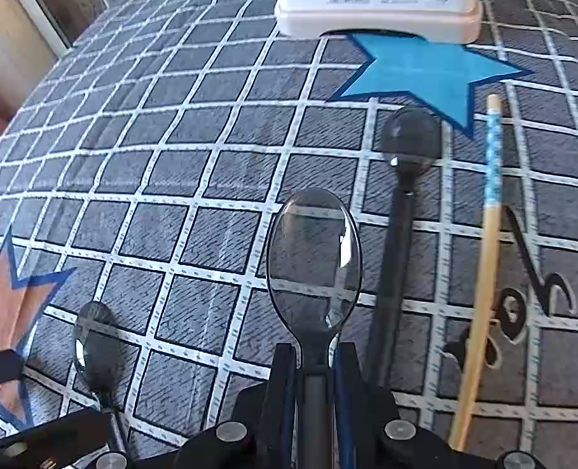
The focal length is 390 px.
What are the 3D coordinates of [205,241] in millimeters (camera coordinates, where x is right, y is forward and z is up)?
(-42, 193, -3)

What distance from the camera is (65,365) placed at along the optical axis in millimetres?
176

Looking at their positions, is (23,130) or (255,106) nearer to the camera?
(255,106)

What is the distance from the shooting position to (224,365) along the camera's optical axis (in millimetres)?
159

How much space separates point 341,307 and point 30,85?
4.122ft

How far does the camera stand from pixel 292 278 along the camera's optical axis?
0.133 meters

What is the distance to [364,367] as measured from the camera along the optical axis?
0.145 metres

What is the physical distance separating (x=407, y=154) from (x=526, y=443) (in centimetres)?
14.7

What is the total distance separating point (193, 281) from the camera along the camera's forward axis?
0.602ft

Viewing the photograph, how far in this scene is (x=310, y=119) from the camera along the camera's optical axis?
0.723 ft

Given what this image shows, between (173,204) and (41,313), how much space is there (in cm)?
10.6

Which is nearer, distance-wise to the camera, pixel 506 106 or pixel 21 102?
pixel 506 106

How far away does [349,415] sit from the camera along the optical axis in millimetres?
81

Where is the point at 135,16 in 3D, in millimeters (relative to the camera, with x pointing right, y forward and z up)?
(-184, 387, 259)

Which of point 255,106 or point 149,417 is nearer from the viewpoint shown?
point 149,417

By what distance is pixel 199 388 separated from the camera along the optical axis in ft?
0.509

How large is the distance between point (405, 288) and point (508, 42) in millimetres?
207

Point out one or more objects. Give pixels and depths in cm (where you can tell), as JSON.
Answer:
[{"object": "checked tablecloth", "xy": [170, 181], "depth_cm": 22.1}, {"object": "blue-tipped chopstick", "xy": [488, 257], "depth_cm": 15.3}, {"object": "clear grey spoon", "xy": [316, 264]}]
